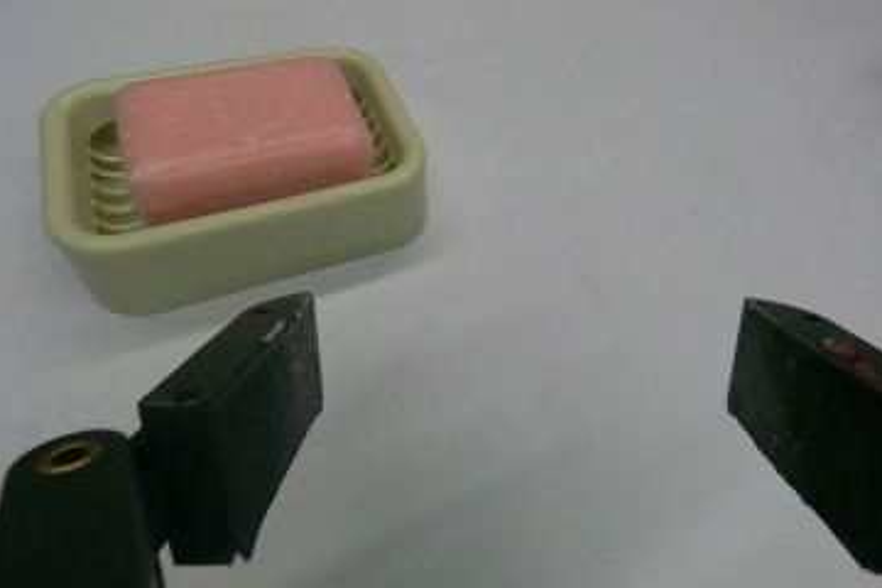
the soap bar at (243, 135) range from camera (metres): 0.17
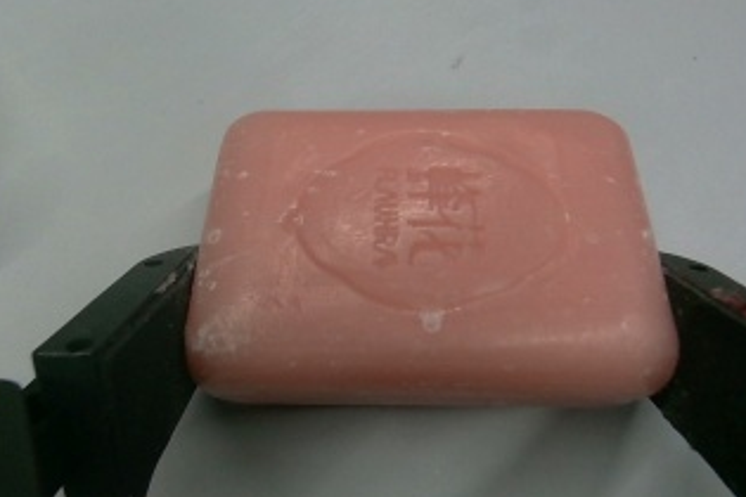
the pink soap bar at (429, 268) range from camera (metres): 0.07
